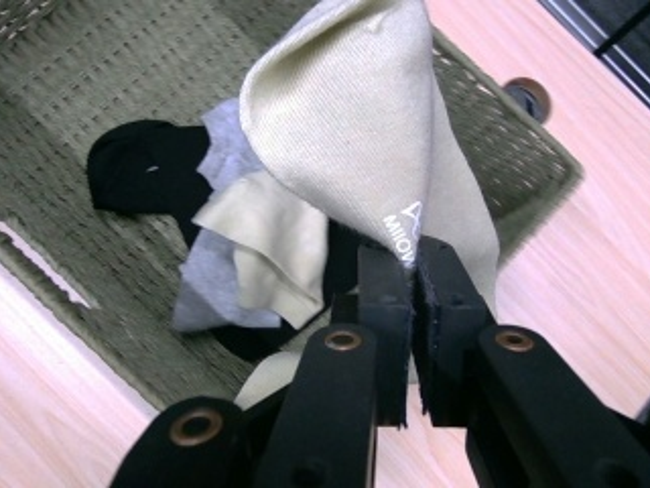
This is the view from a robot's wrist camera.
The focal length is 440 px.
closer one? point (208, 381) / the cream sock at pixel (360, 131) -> the cream sock at pixel (360, 131)
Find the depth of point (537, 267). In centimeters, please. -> 35.9cm
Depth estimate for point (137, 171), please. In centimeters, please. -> 34.8cm
